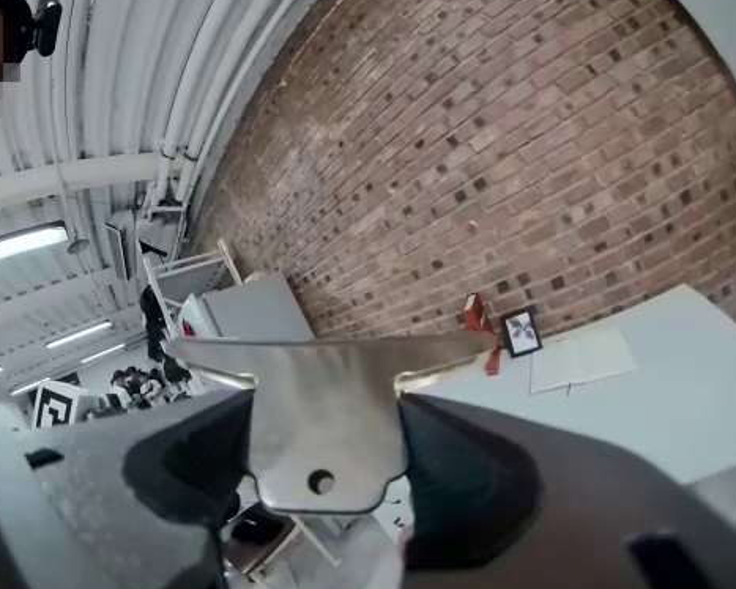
> depth check: the point at (x=144, y=131) beyond the flat grey metal blade at (x=319, y=422)?
Yes
> Looking at this photo, what's the depth of the point at (x=234, y=95) in cm?
91.6 centimetres
> Between the point at (x=246, y=303) and the point at (x=388, y=355), which is at greater depth?
The point at (x=246, y=303)
> Give me the range from the camera to the point at (x=213, y=73). Report lengths in cm.
82.6 centimetres
> Between the point at (x=227, y=265) and the point at (x=397, y=466), which is nearer the lens?
The point at (x=397, y=466)
